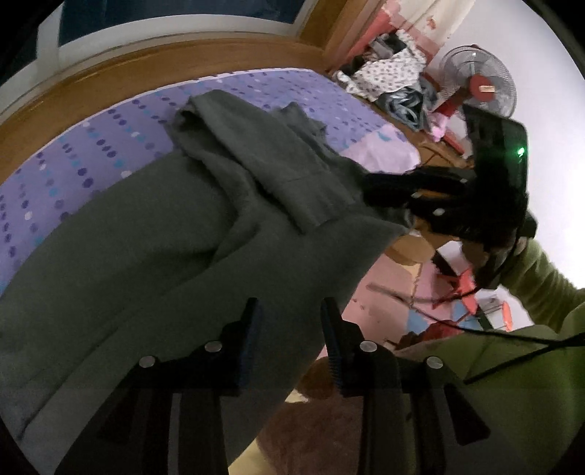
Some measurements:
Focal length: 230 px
> Which one's nearer, point (299, 322) or point (253, 170)? Tell me briefly.
Point (299, 322), I think.
> Camera-to-point (255, 406) range (inches)? Tell me briefly.
About 4.7 inches from the camera.
> As seen in the photo, which lies farther from the camera: point (400, 335) or point (255, 426)? Tell me briefly.
Probably point (400, 335).
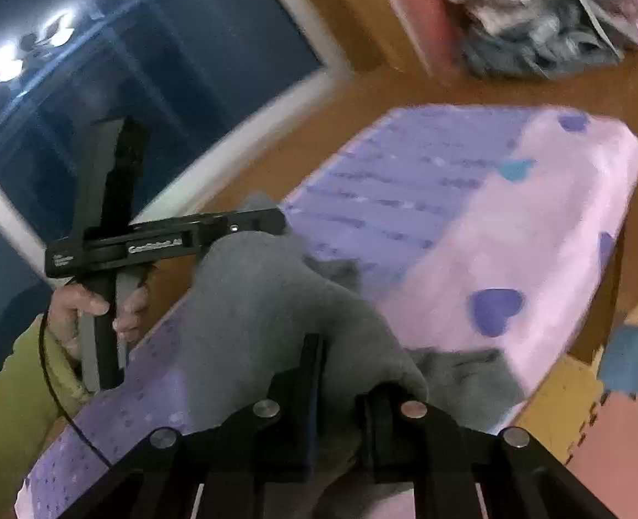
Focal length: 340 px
> Which one's nearer, point (566, 448) or point (416, 132)? Tell me briefly.
Point (416, 132), I think.
> Camera-to-point (148, 192) range (inches)? Tell me briefly.
About 21.2 inches from the camera.
> As seen in the photo, which lies farther from the camera: point (166, 232) or point (172, 99)? Tell me briefly.
Probably point (172, 99).
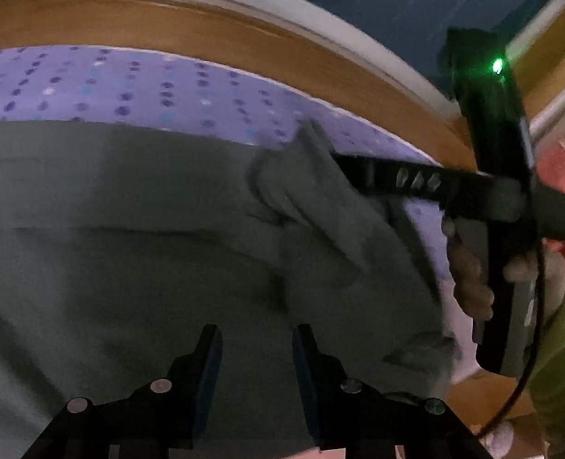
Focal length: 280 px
> Which one's nearer, point (254, 355) or point (101, 79)? Tell me briefly.
Point (254, 355), I think.
> Camera-to-point (203, 248) range (inches)? Tell me briefly.
About 6.9 inches from the camera.
> As seen in the photo, which lies farther from the camera: point (439, 401) or point (435, 172)? Tell me briefly.
Probably point (435, 172).
